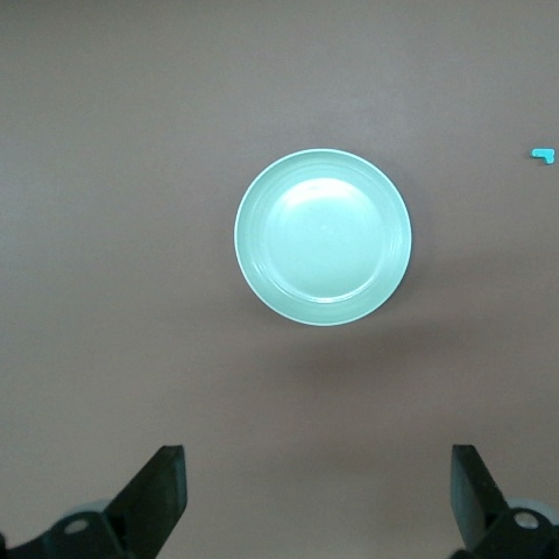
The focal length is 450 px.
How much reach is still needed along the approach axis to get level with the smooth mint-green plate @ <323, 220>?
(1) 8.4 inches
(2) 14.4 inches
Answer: (2)
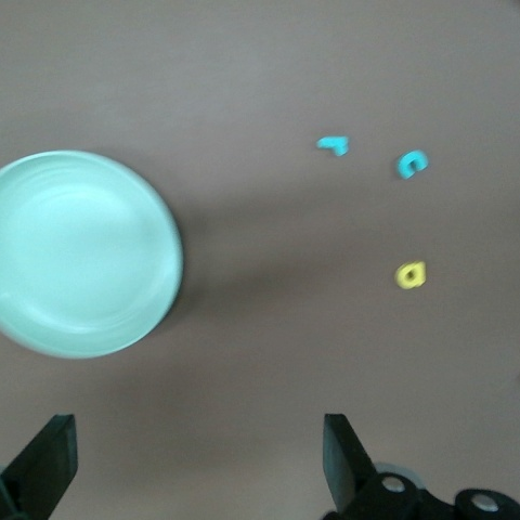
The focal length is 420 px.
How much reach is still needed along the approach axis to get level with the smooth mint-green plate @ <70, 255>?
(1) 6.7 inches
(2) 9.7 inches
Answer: (2)
